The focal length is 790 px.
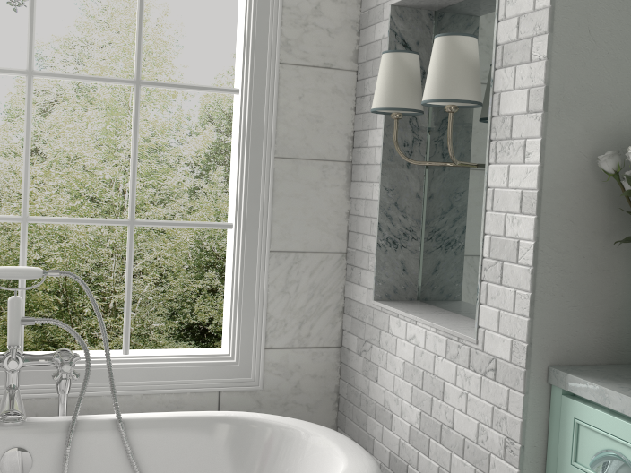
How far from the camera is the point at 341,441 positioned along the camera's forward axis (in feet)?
8.51

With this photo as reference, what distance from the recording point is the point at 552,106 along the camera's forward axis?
2072 millimetres

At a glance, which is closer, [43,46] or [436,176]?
[436,176]

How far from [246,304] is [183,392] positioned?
412 millimetres

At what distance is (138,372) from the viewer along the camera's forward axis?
9.71ft

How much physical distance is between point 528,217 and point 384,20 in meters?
1.17

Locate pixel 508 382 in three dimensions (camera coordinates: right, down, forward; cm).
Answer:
(52, 39, 217)

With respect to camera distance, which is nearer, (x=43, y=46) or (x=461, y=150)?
(x=461, y=150)

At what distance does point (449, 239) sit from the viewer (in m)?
2.83

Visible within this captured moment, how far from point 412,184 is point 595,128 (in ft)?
3.10

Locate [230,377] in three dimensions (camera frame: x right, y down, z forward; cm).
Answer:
(-33, 55, 309)

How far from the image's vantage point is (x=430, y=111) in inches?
117

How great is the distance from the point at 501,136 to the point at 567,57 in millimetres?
276

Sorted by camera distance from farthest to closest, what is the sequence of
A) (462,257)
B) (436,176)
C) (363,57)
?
1. (363,57)
2. (436,176)
3. (462,257)

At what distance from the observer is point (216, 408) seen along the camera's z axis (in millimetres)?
3081

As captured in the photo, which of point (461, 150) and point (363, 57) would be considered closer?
point (461, 150)

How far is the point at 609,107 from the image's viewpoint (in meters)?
2.13

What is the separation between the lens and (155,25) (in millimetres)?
7844

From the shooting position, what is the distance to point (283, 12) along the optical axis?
3.04 metres

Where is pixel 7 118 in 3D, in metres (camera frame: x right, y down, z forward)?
(-2.94, -1.12, 7.42)

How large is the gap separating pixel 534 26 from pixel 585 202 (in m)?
0.48

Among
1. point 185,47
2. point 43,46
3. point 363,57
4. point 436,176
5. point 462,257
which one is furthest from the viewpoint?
point 185,47

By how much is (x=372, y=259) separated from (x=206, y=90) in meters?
0.89
